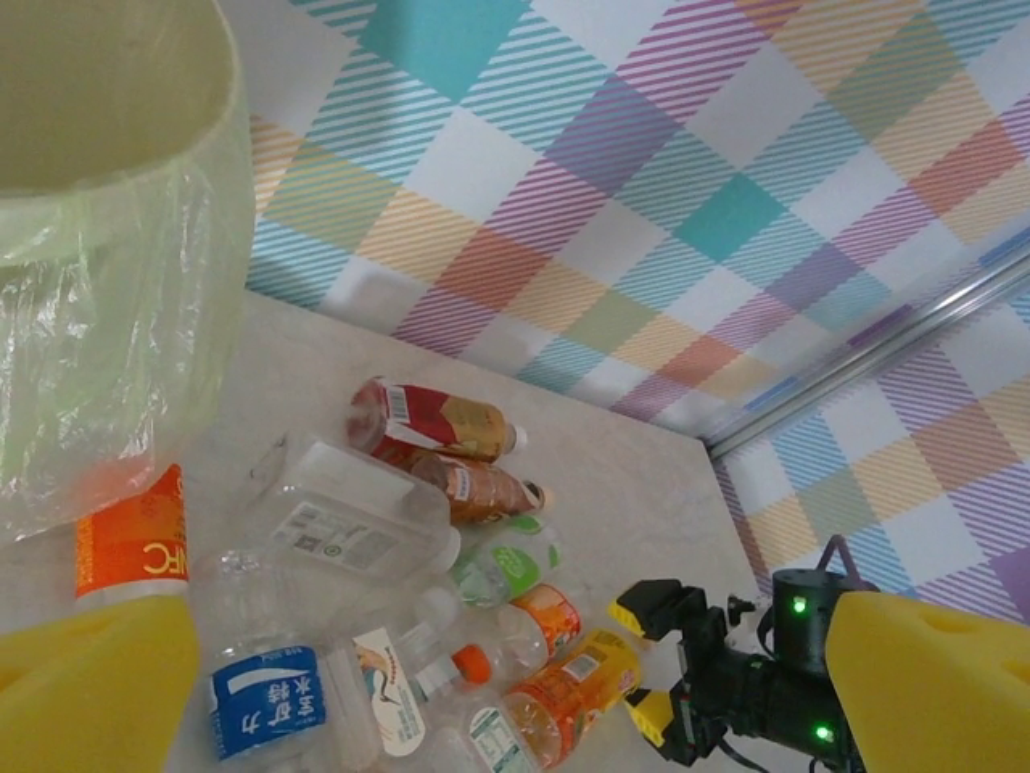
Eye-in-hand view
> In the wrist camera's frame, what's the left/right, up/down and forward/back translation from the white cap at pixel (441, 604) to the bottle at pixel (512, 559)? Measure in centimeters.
right: 5.5 cm, up: 2.2 cm and forward: 4.9 cm
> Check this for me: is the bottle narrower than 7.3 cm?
yes
